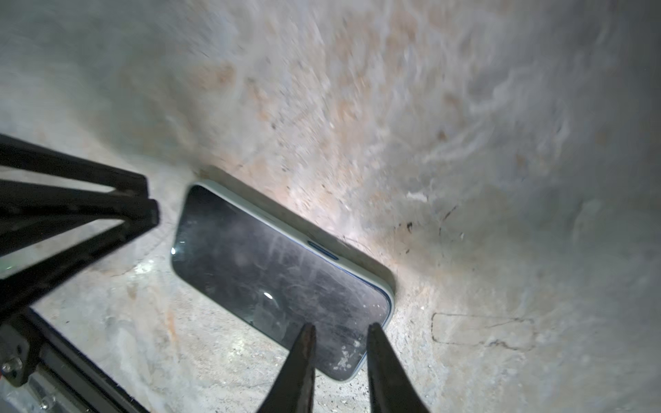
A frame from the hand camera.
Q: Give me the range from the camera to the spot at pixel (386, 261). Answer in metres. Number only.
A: 0.143
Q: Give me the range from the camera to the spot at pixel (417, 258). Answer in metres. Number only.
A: 0.138
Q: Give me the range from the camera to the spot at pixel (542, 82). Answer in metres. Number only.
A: 0.111
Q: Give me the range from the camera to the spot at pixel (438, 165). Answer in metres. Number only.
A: 0.127
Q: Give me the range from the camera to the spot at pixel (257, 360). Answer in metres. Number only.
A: 0.178
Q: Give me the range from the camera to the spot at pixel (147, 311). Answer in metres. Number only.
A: 0.194
